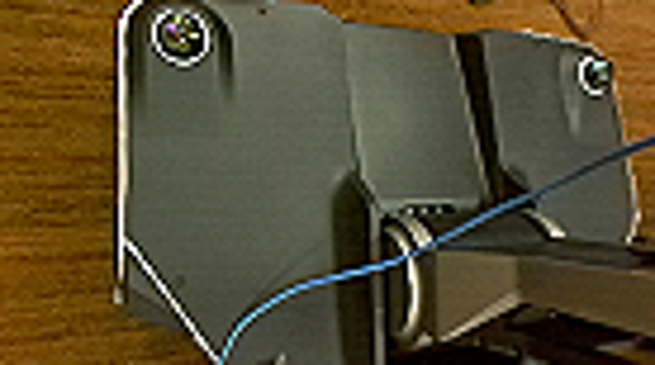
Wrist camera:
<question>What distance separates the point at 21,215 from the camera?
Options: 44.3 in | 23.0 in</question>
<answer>23.0 in</answer>
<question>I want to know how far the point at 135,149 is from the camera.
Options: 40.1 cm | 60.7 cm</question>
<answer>40.1 cm</answer>
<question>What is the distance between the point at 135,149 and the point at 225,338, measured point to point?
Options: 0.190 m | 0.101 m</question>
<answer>0.190 m</answer>
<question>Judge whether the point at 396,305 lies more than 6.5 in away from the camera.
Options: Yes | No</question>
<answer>Yes</answer>
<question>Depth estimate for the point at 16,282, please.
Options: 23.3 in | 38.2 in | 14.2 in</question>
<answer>23.3 in</answer>
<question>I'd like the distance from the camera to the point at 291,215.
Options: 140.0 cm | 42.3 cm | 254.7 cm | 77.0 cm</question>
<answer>42.3 cm</answer>
